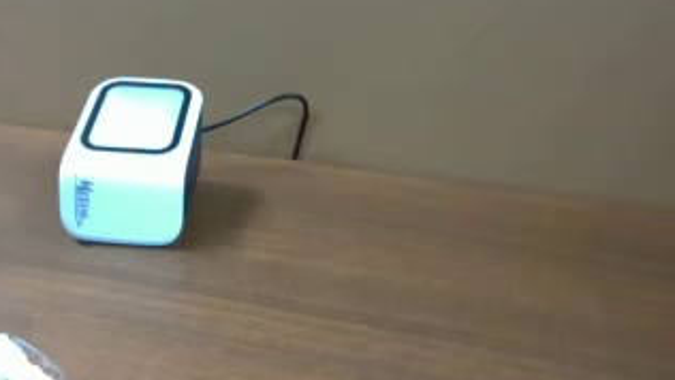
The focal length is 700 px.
shallower of the point at x=377, y=285 and the point at x=631, y=161: point at x=377, y=285
shallower of the point at x=148, y=229 and the point at x=293, y=67: point at x=148, y=229
shallower of the point at x=1, y=349 and the point at x=131, y=173: point at x=1, y=349
depth of the point at x=603, y=116 (m): 0.59
distance from the point at x=377, y=285 to the point at x=1, y=349 (m): 0.27
